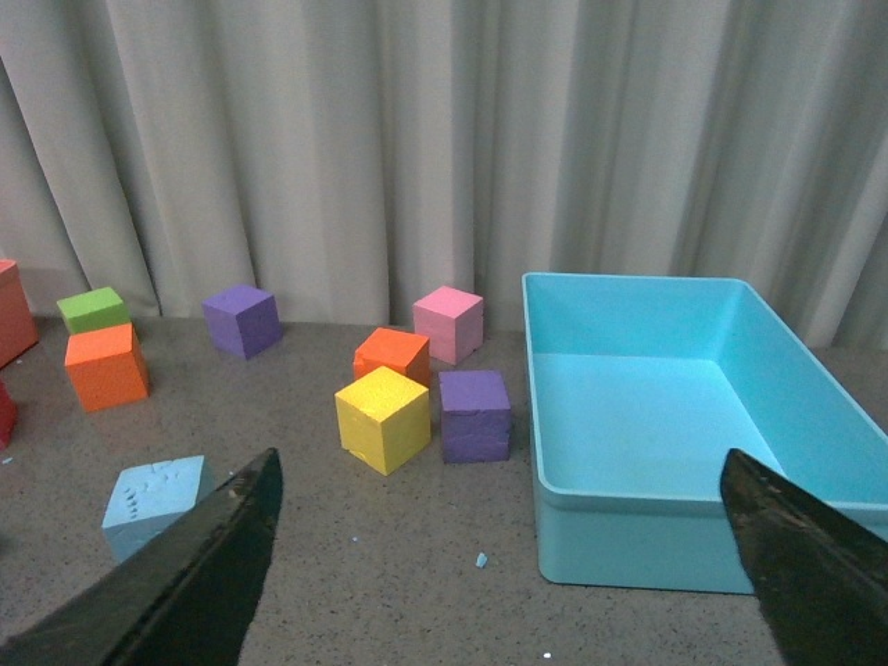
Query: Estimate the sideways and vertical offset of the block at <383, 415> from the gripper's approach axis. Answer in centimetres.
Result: 6.0 left, 21.3 down
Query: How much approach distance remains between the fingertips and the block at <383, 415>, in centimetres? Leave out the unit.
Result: 28.8
